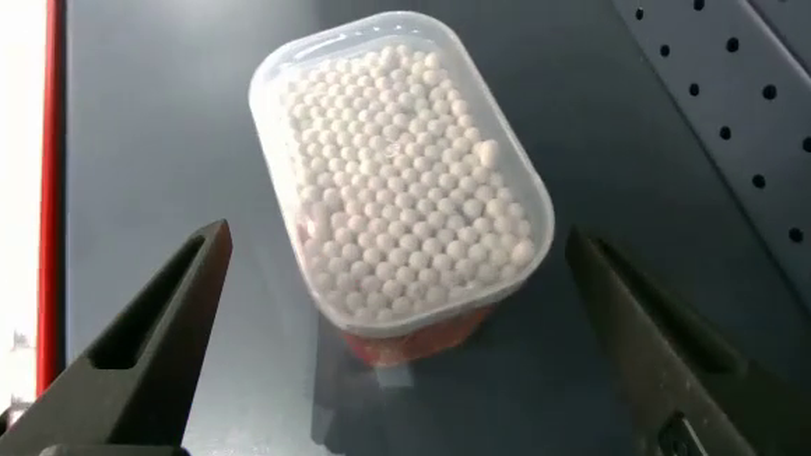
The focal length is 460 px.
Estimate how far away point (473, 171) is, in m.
0.12
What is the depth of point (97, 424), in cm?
6.8
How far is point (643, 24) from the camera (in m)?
0.23
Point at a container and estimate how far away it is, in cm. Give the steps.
Position in the image: (411, 190)
Edge pixels: (283, 213), (516, 138)
Apparent size = sqrt((516 - 283)^2 + (213 - 138)^2) = 245 px
Physical size ≈ 6.6 cm
Distance from the camera = focal length * physical size / apparent size = 460 * 6.6 / 245 = 12.4 cm
